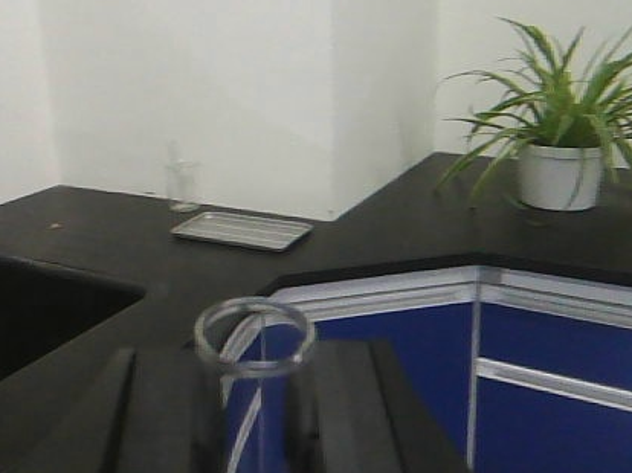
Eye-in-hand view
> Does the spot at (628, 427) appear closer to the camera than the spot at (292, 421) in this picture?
no
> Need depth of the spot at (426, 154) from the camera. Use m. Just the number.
1.97
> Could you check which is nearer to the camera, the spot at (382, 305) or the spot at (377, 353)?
spot at (377, 353)
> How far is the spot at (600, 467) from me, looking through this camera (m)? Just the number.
1.35
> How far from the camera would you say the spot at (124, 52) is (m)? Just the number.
1.52
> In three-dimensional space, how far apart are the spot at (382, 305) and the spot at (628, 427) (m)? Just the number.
0.44
